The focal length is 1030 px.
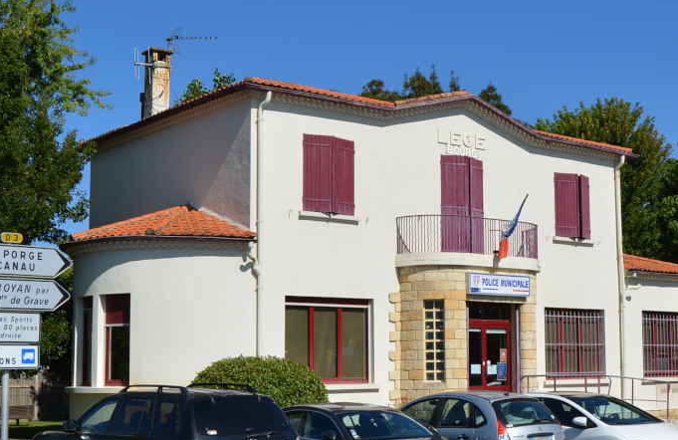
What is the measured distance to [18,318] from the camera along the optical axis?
15438mm

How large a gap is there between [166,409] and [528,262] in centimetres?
1424

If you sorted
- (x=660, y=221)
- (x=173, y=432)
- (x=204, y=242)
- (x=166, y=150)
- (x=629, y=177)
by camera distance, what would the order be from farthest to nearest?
1. (x=629, y=177)
2. (x=660, y=221)
3. (x=166, y=150)
4. (x=204, y=242)
5. (x=173, y=432)

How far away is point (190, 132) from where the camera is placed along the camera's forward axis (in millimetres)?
23839

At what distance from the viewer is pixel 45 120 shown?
21.2 m

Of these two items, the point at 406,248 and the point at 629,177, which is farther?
the point at 629,177

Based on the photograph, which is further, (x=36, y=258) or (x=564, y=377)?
(x=564, y=377)

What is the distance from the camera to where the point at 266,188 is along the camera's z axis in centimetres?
2163

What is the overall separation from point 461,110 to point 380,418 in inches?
500

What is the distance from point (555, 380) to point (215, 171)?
1002 centimetres

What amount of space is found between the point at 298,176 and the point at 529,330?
6975 mm

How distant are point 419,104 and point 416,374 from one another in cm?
619

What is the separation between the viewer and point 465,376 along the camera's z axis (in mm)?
22936

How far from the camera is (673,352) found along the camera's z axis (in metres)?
29.0

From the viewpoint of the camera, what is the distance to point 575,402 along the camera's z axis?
16504mm

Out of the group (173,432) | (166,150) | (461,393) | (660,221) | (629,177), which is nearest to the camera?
(173,432)

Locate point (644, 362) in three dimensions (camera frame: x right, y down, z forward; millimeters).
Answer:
(8426, 3938, 28102)

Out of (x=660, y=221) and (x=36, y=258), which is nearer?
(x=36, y=258)

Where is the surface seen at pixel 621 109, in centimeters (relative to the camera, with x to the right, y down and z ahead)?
(1211, -475, 4337)

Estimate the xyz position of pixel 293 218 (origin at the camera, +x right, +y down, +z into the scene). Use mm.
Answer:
(-971, -35, 21967)

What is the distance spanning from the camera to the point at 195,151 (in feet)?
77.3

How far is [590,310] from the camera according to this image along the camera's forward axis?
2722cm

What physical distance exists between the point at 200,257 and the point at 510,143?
29.8 feet
